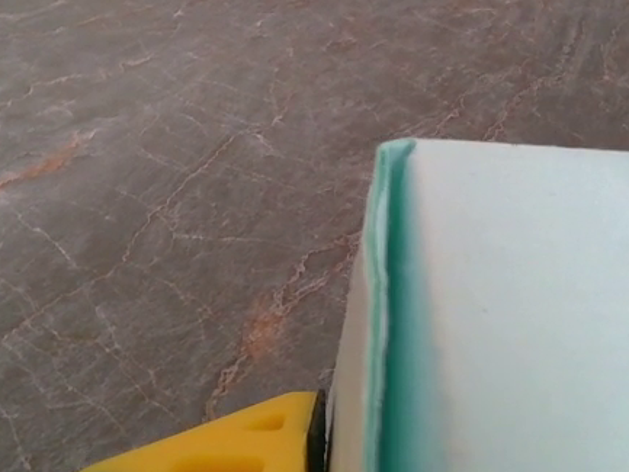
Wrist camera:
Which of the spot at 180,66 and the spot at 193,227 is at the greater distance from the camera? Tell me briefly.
Probably the spot at 180,66.

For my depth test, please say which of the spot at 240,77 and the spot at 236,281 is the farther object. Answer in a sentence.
My answer is the spot at 240,77.

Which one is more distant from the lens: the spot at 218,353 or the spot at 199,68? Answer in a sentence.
I think the spot at 199,68.

